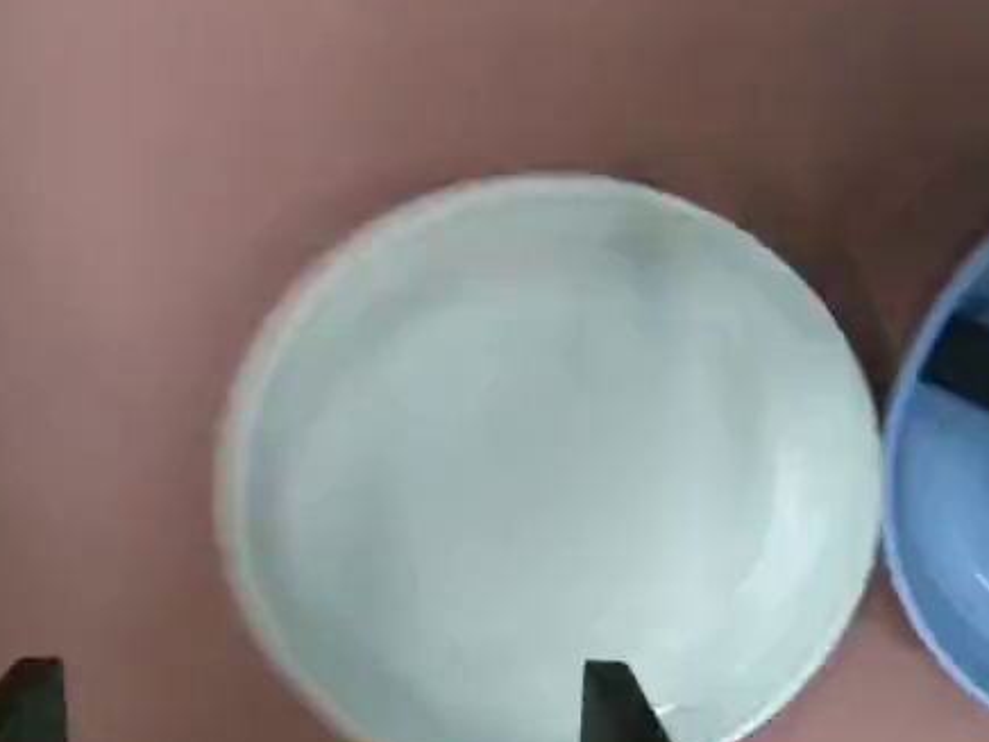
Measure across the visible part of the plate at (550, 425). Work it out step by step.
True size ≈ 21.7 cm
Opposite edges: (218, 485), (876, 485)
Size in the image = 876 - 218 = 658 px
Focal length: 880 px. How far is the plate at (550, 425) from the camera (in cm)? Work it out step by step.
Distance from the camera = focal length * true size / size in the image = 880 * 21.7 / 658 = 29.0 cm
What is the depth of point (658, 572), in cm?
30.5
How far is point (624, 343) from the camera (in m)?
0.288
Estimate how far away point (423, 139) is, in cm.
28.2
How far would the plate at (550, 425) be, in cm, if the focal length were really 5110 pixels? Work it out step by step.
Distance from the camera = focal length * true size / size in the image = 5110 * 21.7 / 658 = 168.5 cm
